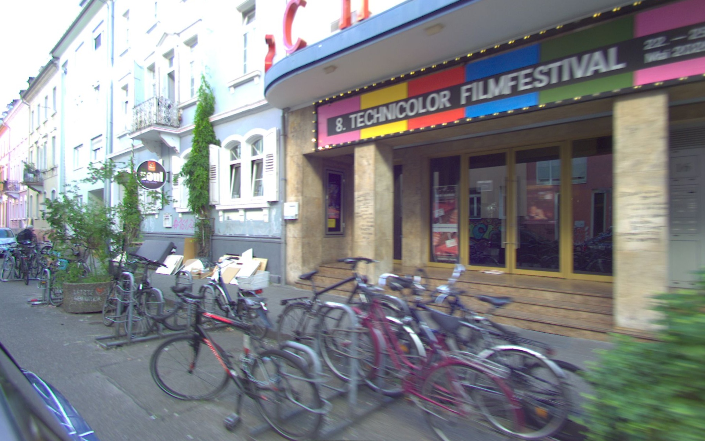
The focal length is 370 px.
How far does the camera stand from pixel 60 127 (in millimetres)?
23398

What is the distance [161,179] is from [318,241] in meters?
7.30

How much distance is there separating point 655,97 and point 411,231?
16.1ft

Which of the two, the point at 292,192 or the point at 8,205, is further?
the point at 8,205

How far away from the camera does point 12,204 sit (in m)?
35.6

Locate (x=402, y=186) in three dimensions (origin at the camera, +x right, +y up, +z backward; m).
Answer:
(1.28, 0.72, -8.45)

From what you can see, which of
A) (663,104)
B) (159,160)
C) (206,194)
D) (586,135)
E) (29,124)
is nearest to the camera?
(663,104)

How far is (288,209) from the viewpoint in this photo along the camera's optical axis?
27.4 feet

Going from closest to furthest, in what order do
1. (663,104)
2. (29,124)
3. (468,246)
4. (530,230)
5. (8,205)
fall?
(663,104)
(468,246)
(530,230)
(29,124)
(8,205)

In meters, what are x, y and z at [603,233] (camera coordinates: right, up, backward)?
(5.59, -0.31, -8.00)

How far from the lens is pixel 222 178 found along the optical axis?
416 inches

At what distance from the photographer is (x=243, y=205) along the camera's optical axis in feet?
31.7

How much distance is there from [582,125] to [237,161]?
819 cm

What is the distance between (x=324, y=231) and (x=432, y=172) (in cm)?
289

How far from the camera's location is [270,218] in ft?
29.9

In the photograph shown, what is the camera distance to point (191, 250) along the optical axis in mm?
11108

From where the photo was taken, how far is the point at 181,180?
12262 mm

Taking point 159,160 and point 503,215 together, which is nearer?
point 503,215

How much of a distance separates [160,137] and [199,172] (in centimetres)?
266

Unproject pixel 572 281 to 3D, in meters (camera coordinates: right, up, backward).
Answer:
(4.00, -1.07, -6.48)

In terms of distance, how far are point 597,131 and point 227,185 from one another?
8.92 meters

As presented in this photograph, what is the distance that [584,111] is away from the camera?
522 cm

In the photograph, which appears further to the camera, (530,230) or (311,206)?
(530,230)
